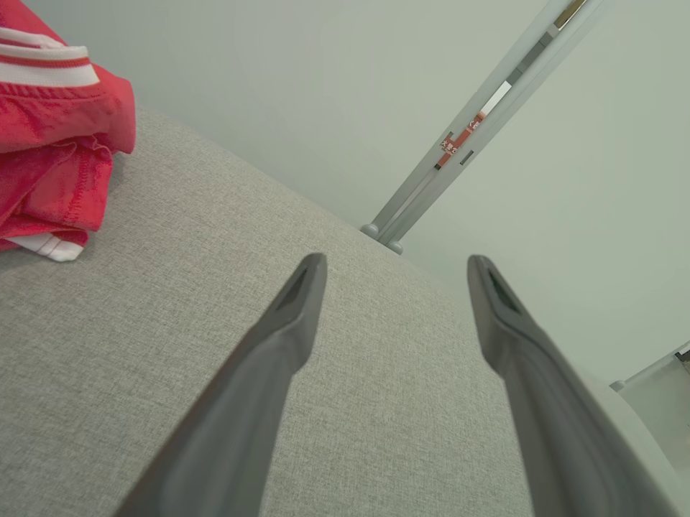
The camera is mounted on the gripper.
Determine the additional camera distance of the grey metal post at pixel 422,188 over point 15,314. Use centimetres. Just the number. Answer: 54.9
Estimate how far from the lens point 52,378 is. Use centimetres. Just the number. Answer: 17.9
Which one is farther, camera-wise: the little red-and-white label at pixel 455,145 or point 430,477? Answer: little red-and-white label at pixel 455,145
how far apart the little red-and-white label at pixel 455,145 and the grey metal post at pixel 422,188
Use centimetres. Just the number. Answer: 11.1
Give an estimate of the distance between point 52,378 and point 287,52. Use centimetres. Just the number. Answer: 61.0
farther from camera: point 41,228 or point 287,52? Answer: point 287,52
